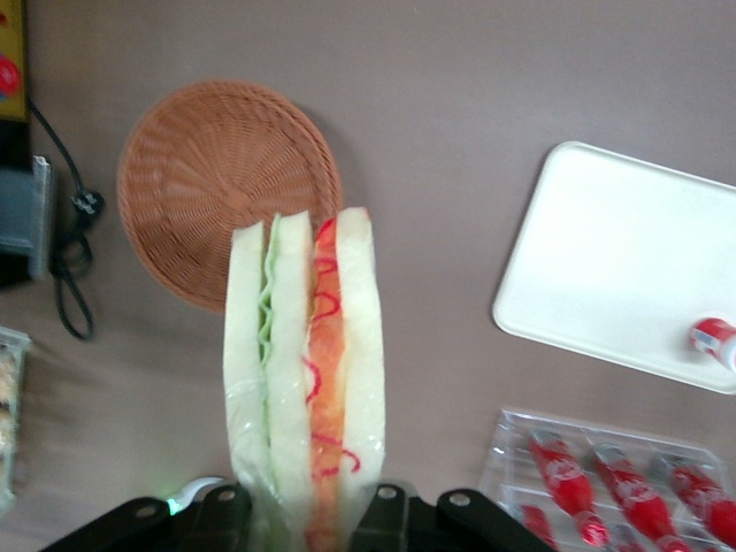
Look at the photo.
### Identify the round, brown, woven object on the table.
It is a wicker basket.

### Tell me how far into the scene the sandwich near (305, 368) sits, measured from the camera. [cm] Reply in plain English.
It's roughly 11.6 cm from the lens.

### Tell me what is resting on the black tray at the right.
The tray at the right is white, not black, and a small red and white item is resting on it.

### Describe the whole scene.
A black gripper is at the bottom of the view, with a sandwich in clear plastic between its fingers, above a grey-brown table. A round woven basket lies beyond the sandwich, with a white tray to the right and a clear container of red bottle-shaped items at the lower right. A black cable and part of a yellow object with a red button are at the left.

